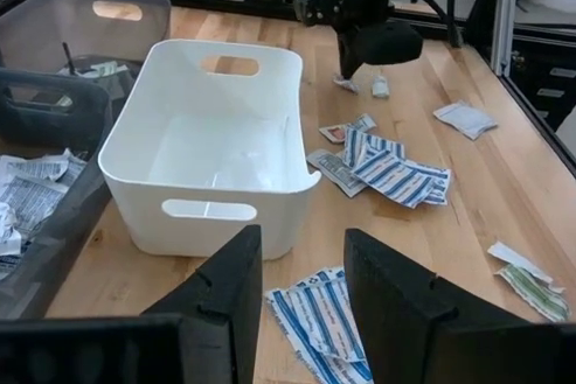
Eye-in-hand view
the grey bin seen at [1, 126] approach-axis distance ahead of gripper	9 inches
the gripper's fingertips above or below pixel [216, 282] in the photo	above
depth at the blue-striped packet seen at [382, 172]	14 inches
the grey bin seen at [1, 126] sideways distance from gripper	left by 10 inches
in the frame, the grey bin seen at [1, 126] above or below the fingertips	above
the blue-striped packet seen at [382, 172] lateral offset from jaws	right by 4 inches
